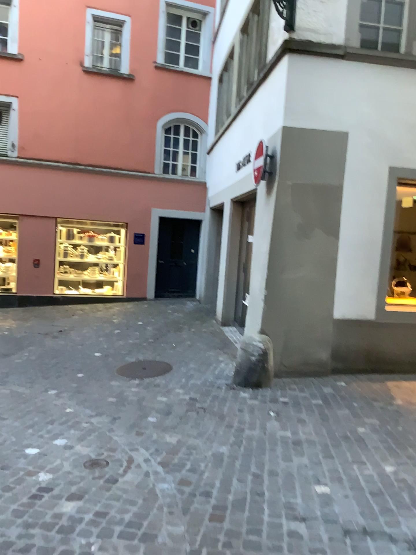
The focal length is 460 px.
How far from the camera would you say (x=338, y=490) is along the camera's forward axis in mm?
2836

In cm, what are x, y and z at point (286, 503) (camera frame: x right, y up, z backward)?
(46, -134, -268)

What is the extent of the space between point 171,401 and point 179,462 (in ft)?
4.19

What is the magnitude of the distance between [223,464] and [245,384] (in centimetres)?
178

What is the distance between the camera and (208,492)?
2789 millimetres

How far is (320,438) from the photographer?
3.62 metres

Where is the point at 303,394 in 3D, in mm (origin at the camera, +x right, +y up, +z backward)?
(980, -1254, -4715)

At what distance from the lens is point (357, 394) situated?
187 inches

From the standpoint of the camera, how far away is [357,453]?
3.36 meters

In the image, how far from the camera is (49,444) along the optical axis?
133 inches

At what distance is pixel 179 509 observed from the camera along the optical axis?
2.59 m

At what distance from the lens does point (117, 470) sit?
2998 millimetres

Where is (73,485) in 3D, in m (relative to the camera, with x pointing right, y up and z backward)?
(-0.80, -1.28, -2.77)

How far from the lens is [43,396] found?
14.7 ft
